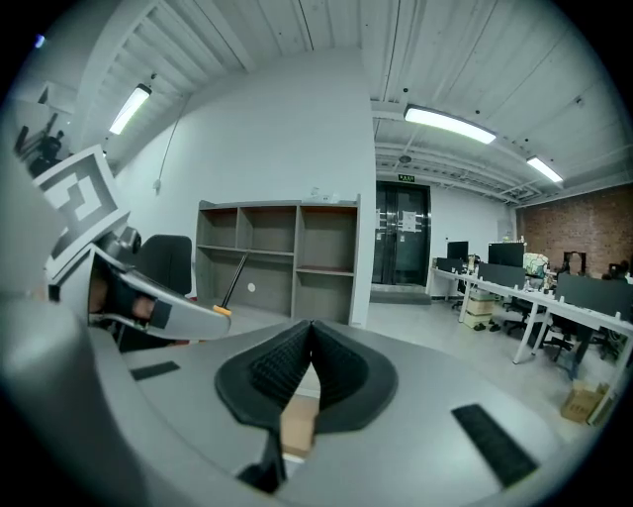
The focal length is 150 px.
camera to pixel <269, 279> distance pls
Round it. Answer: ~78 centimetres
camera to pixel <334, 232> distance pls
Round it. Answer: ~71 centimetres
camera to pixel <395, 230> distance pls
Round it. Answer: ~318 centimetres
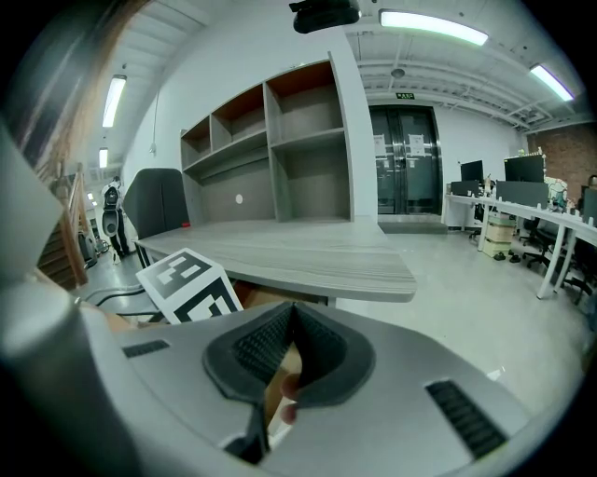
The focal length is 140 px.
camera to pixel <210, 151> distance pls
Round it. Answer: ~68 centimetres
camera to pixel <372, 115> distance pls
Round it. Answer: ~225 centimetres
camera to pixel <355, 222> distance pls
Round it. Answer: ~39 centimetres
